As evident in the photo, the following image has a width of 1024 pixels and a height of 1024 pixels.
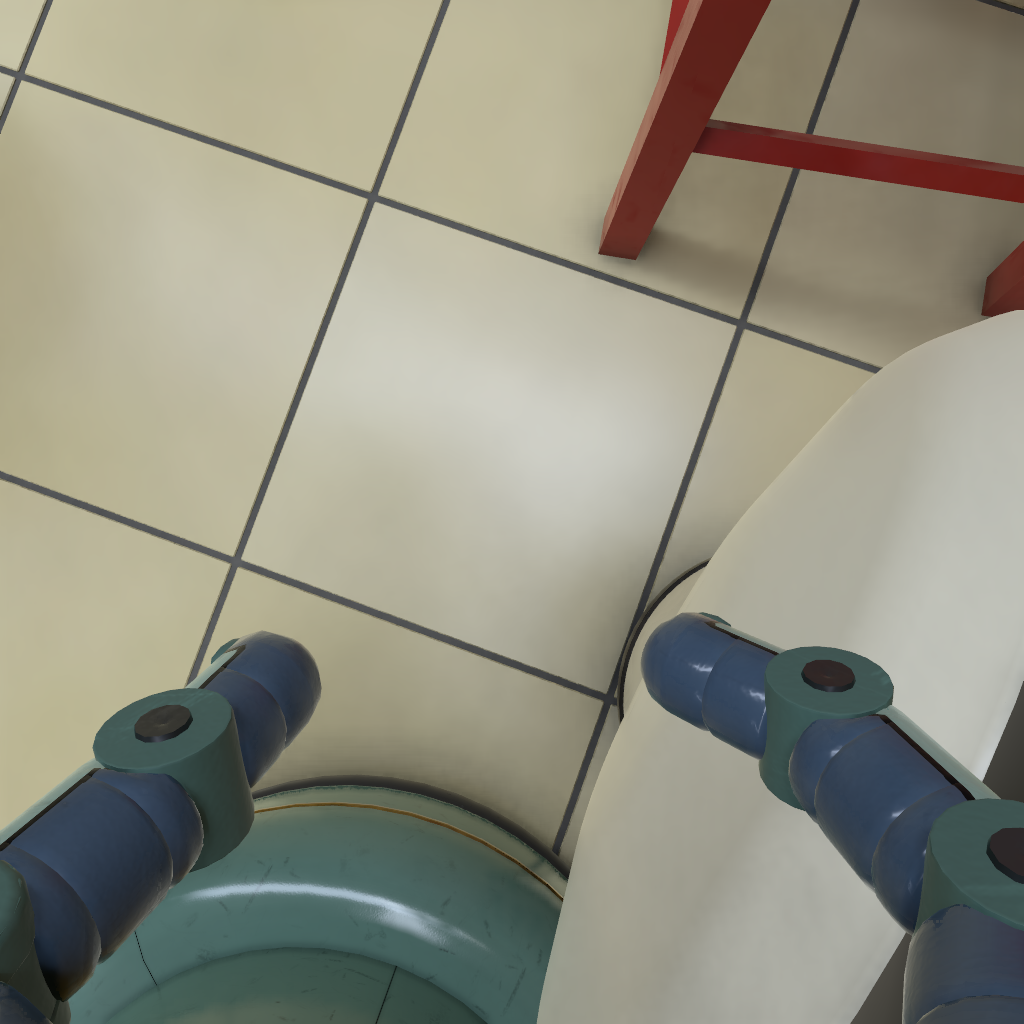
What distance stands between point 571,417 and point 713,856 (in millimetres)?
591

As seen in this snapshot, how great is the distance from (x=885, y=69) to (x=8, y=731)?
3.020ft

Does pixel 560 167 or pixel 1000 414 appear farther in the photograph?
pixel 560 167

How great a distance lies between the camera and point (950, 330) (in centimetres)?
72.2

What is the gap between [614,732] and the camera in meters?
0.71

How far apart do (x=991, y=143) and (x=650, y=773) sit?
746 millimetres

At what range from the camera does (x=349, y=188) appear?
0.75m

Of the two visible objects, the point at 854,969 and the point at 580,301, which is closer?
the point at 854,969

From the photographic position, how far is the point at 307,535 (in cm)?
72.9

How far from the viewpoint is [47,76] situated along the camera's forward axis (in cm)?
75.9

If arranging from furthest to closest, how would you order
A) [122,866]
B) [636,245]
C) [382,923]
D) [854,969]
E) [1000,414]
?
[636,245] > [382,923] > [1000,414] > [854,969] > [122,866]

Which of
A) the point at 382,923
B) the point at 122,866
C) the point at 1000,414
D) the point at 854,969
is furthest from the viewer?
the point at 382,923

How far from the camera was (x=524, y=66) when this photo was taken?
0.75 metres

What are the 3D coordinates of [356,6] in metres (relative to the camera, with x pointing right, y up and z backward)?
(-0.134, 0.436, -0.754)

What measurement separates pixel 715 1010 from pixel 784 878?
25mm

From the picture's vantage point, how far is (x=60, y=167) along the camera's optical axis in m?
0.75

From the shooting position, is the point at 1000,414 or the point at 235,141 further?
the point at 235,141

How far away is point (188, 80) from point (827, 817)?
0.85 metres

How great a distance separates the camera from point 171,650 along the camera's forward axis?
0.73m

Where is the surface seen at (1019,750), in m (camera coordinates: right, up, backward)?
(0.068, -0.032, -0.117)

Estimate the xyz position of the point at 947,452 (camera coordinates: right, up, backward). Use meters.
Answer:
(0.080, 0.011, -0.160)

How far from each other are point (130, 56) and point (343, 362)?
0.33m

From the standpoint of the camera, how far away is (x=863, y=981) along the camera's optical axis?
12.3 cm
